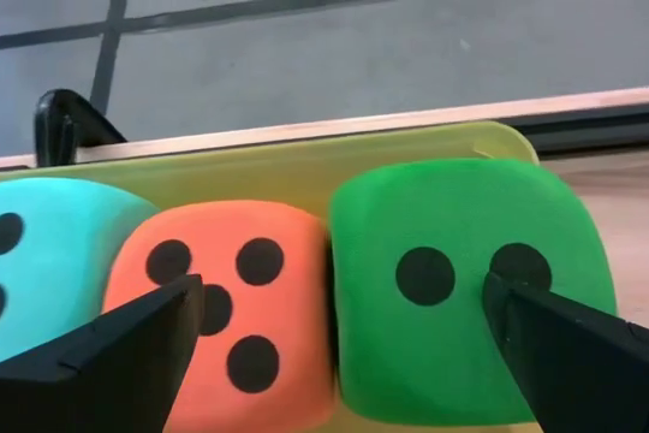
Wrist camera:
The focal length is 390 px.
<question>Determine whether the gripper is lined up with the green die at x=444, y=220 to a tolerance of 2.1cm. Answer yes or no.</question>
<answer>No.</answer>
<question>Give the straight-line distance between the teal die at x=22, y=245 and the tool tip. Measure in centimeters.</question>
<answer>12.0cm.</answer>
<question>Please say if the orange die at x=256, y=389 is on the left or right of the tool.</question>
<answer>Left.</answer>
